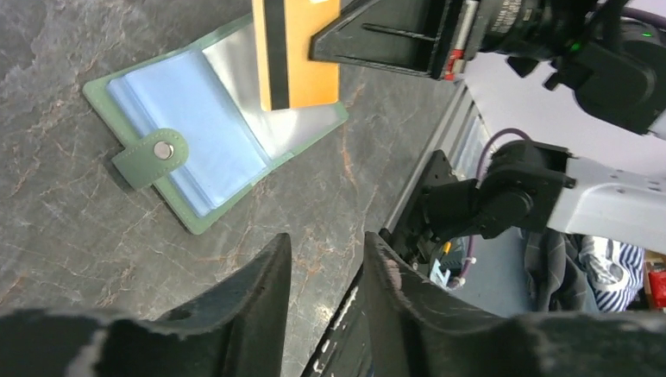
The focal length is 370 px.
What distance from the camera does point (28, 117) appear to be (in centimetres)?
18.2

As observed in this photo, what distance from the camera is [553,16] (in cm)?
26.4

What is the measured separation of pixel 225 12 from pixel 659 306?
325.9 centimetres

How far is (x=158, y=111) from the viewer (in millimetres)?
223

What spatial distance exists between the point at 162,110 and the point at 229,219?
81 millimetres

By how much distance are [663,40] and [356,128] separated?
0.243 meters

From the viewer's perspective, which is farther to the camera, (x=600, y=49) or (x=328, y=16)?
(x=600, y=49)

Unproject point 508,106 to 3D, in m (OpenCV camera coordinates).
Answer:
(0.301, -0.140, 0.641)

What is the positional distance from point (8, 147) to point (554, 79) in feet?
1.104

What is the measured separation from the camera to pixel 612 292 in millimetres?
664

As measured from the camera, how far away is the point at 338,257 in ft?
1.068

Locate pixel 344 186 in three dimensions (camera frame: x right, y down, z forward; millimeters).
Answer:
(11, -1, 350)

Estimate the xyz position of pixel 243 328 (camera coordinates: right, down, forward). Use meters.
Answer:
(-0.017, 0.026, 0.068)

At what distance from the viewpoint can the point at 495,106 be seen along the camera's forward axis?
0.651 m

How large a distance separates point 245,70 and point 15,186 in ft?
0.548

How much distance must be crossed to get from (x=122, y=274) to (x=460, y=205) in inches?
12.52

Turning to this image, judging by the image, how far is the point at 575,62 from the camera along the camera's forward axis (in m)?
0.262

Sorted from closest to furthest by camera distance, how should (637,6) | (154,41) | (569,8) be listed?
(154,41), (569,8), (637,6)

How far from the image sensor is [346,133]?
1.214 ft

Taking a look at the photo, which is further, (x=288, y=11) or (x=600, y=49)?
(x=600, y=49)

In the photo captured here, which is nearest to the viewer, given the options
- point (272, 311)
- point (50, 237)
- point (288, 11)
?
point (272, 311)

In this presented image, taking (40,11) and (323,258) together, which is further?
(323,258)

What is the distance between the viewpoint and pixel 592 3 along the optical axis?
0.900 feet
